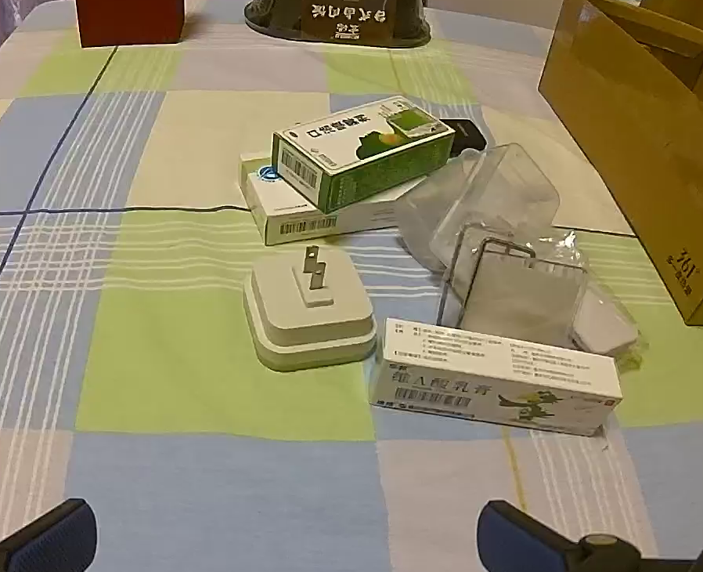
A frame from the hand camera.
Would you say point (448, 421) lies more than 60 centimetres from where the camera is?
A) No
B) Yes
A
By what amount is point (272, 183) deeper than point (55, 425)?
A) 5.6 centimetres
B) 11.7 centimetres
B
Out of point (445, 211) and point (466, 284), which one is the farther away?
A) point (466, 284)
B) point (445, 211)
B
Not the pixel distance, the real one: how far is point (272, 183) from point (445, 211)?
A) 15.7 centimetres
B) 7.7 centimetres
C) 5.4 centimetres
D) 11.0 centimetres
D
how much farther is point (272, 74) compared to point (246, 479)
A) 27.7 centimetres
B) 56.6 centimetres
A
